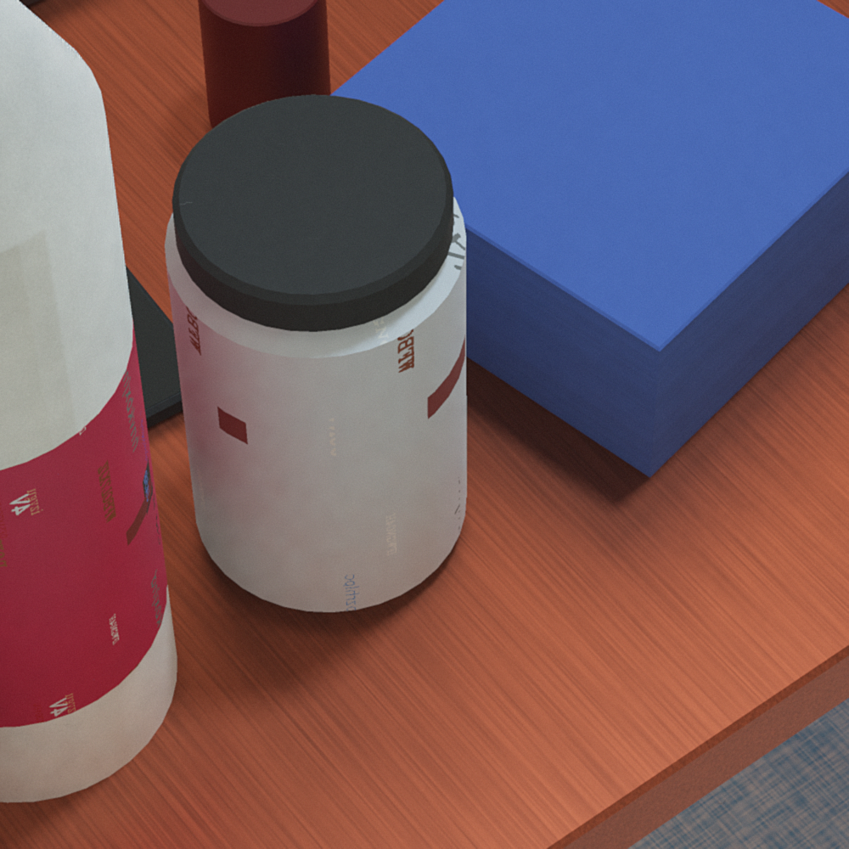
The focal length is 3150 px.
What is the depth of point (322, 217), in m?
0.84
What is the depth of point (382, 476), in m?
0.89
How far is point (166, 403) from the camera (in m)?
0.98
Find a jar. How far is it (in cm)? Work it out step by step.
Position in the image: (321, 350)
Edges: (177, 353), (465, 353)
Size in pixels = 465 - 177 = 288 px
True size ~ 8.1 cm
Distance from the camera = focal length * true size / size in pixels = 3150 * 8.1 / 288 = 88.6 cm
